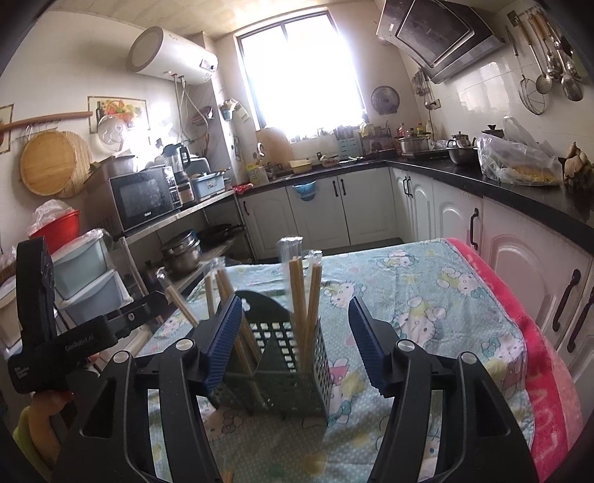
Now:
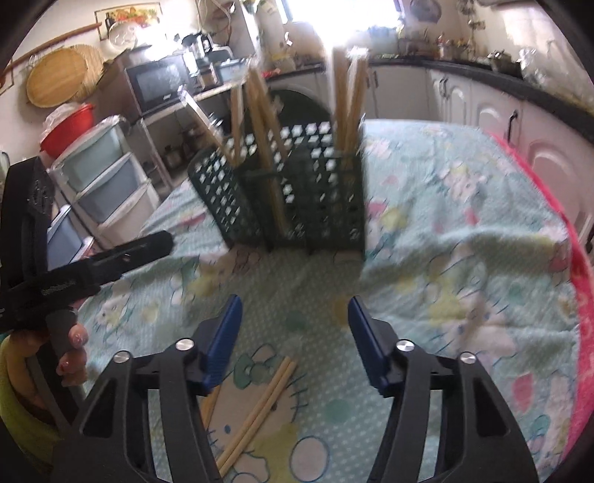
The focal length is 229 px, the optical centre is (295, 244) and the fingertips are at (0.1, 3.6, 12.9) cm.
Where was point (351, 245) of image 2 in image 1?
[316, 413]
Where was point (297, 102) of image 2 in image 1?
[262, 302]
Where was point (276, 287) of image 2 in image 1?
[258, 446]
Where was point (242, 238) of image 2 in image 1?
[226, 403]
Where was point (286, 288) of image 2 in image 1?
[266, 447]
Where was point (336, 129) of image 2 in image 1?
[296, 329]
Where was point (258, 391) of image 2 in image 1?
out of view
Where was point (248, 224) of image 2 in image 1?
[230, 394]
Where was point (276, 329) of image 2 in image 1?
[261, 477]
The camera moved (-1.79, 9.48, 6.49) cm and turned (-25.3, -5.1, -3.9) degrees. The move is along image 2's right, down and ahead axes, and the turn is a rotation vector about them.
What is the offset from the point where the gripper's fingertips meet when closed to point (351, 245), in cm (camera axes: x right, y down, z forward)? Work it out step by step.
Same point in image 1: (316, 413)
Lens distortion: too large to triangulate
Depth by eye ≈ 22.3 cm
Right of the camera = (x - centre x) · depth / focal length = (351 - 295) · 22.3 / 229 = 5.5 cm
Down from the camera = (y - centre y) · depth / focal length = (245 - 244) · 22.3 / 229 = 0.1 cm
From the fingertips = (right, down, depth) - fingertips = (5.5, 0.1, 22.3) - (0.1, 3.6, 12.9) = (5.4, -3.5, 9.4) cm
If I closed now, would that point be between the fingertips? no
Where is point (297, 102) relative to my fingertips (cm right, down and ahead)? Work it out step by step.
Same point in image 1: (262, 302)
Lens distortion: too large to triangulate
Depth by eye ≈ 20.1 cm
Right of the camera ≈ 0.2 cm
Down from the camera ≈ -14.5 cm
From the fingertips = (right, down, depth) - fingertips = (0.2, -14.5, 20.1) - (0.1, 3.6, 12.9) = (0.1, -18.1, 7.2) cm
If I closed now, would that point be between the fingertips? no
